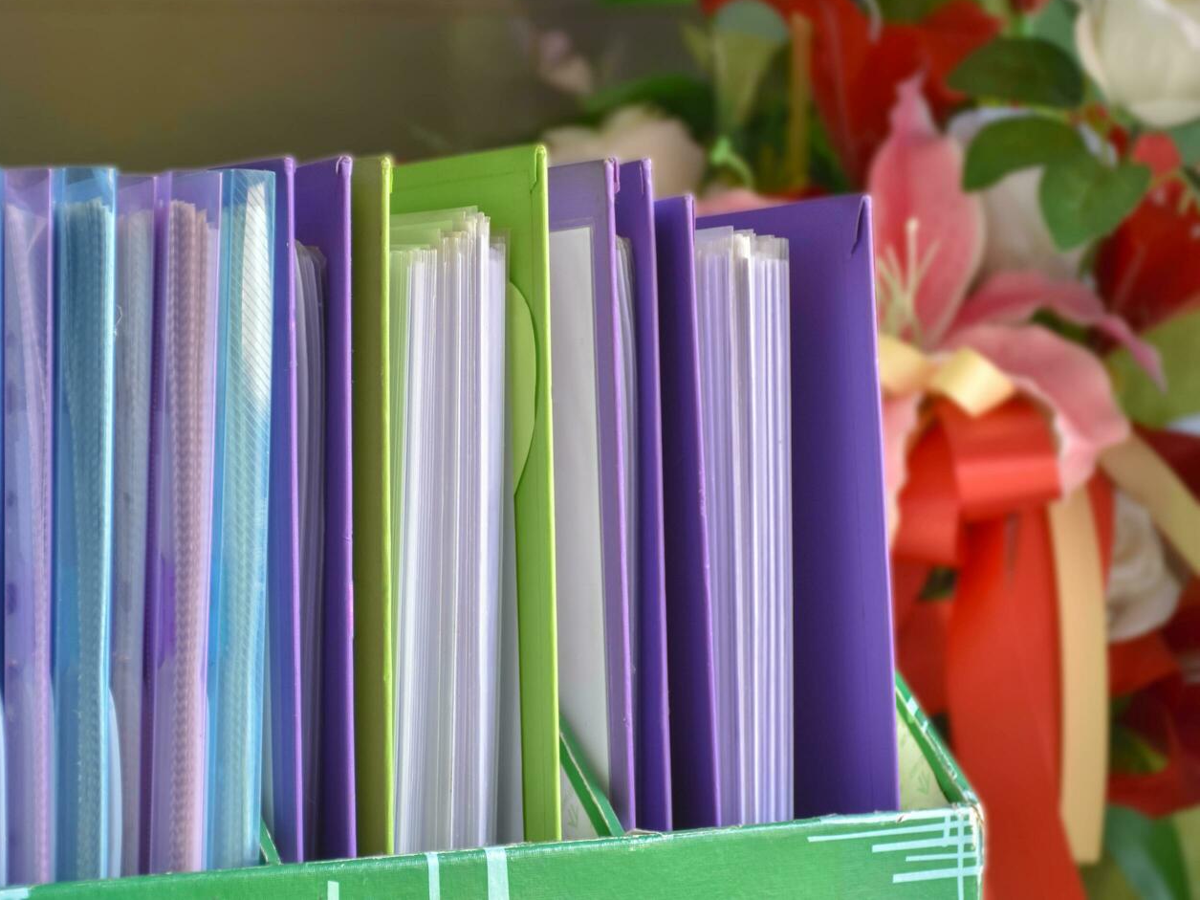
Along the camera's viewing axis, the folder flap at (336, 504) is 85.3 cm out.
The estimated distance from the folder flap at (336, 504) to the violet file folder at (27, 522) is 12.4 cm.
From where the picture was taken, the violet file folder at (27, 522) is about 81.3 cm away.
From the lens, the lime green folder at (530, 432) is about 88.3 cm away.
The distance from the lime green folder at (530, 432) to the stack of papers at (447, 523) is 5.2 cm.
